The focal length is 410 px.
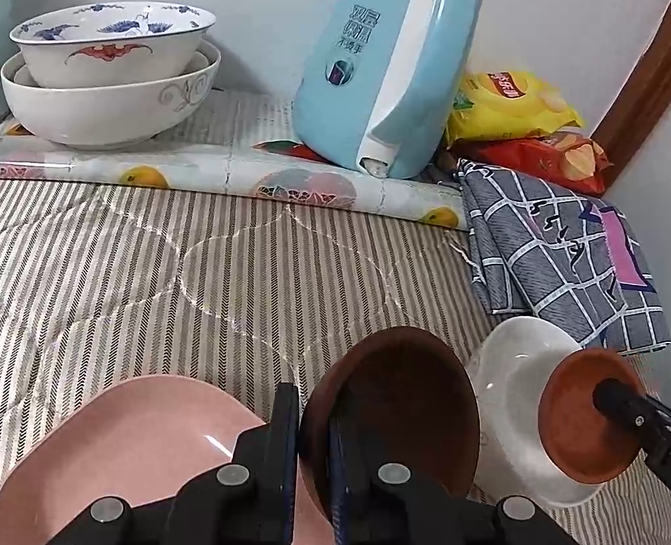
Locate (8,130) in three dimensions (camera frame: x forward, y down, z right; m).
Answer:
(0.272, -0.140, -0.304)

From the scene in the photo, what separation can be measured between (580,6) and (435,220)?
39.0 centimetres

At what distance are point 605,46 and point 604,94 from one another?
8.5 centimetres

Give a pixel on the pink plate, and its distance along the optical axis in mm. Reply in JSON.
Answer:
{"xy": [131, 461], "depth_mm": 156}

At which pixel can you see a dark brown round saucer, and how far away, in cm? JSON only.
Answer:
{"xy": [398, 415], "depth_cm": 12.7}

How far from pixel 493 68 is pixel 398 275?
0.341 metres

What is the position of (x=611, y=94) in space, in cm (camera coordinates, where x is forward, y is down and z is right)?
(48.5, -28.3, 43.9)

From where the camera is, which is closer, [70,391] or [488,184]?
[70,391]

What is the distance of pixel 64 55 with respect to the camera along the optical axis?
199mm

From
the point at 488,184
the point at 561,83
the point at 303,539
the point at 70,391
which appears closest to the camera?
the point at 303,539

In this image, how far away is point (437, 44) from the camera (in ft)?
0.747

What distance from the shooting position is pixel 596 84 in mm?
471

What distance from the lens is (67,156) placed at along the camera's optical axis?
0.809 ft

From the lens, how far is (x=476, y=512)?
6.8cm

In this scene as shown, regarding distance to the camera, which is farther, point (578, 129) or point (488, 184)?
point (578, 129)

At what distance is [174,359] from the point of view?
0.210 meters

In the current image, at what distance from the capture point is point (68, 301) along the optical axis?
8.13 inches

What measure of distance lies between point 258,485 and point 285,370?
15.8 cm

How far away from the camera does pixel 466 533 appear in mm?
63
